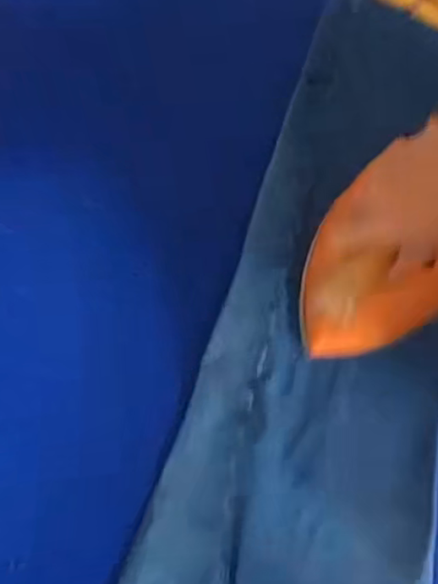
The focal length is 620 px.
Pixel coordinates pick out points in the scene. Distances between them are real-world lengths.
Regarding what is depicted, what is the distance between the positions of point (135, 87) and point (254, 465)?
0.446 m

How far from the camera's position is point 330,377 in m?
0.529

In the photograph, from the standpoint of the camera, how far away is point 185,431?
1.779 feet

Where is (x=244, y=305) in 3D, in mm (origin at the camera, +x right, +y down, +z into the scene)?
(26, 14, 538)

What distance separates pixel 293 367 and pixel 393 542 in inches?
6.88

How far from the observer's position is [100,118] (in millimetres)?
745

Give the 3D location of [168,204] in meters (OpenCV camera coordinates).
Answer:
(-0.048, -0.092, 0.732)

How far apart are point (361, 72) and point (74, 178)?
0.326m

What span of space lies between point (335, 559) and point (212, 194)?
1.371 ft

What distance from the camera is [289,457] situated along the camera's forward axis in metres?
0.529

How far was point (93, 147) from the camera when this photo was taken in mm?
743

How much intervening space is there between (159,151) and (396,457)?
43.2 centimetres

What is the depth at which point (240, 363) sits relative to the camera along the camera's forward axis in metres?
0.535

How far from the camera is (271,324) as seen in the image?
1.760 ft

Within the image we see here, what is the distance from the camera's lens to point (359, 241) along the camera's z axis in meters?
0.425

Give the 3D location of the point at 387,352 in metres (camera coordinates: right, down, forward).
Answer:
(0.149, 0.055, 0.526)

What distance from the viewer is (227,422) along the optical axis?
0.534 m
